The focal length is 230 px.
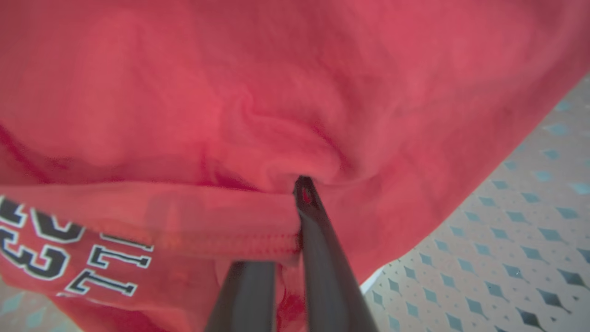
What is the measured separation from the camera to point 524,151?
0.713 feet

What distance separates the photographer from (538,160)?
221mm

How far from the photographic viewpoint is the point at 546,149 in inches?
8.60
